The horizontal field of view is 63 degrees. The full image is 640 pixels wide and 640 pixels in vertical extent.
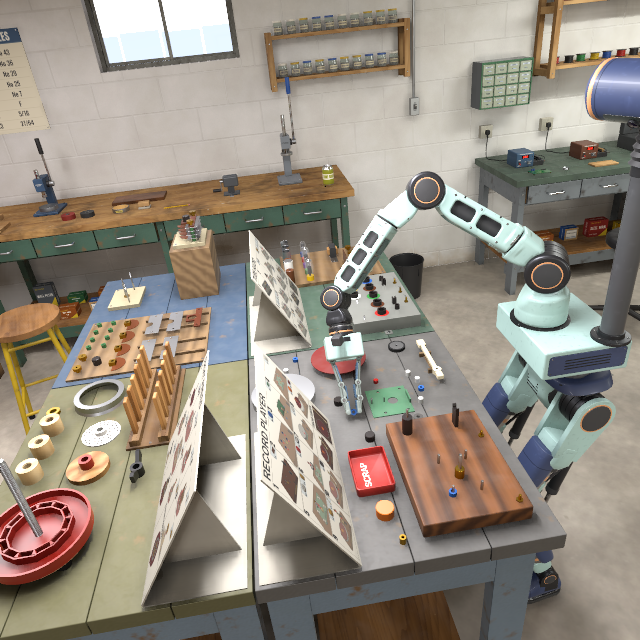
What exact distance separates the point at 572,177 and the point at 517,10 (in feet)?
3.725

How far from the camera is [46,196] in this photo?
10.453 ft

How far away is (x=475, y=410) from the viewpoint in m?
1.324

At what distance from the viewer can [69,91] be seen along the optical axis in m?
3.201

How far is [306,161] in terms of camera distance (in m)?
3.594

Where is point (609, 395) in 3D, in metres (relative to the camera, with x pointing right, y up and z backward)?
(1.447, -0.377, -2.610)

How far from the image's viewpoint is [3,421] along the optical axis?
2.884 m

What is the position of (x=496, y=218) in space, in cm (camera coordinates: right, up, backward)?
(42.9, 24.6, -126.8)

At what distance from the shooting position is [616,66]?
0.984 meters

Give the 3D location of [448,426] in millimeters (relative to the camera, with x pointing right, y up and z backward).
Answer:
(301, -250, -1224)

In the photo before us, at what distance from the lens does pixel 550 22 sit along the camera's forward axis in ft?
11.076

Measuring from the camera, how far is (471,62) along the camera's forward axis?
11.248 feet

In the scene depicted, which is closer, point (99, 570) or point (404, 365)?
point (99, 570)

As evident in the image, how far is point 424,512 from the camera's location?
102.1 centimetres

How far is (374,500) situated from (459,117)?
316.5cm

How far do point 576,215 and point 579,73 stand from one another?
1031 millimetres

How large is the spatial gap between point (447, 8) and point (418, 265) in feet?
5.260

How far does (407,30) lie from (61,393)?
2836 mm

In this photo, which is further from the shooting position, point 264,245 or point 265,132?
point 264,245

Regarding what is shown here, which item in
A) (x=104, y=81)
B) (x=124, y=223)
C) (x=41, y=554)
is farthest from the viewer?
(x=104, y=81)

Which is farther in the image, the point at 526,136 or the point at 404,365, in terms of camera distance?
the point at 526,136

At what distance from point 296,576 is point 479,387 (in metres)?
2.001

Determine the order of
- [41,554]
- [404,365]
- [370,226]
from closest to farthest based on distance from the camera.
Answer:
[41,554]
[370,226]
[404,365]
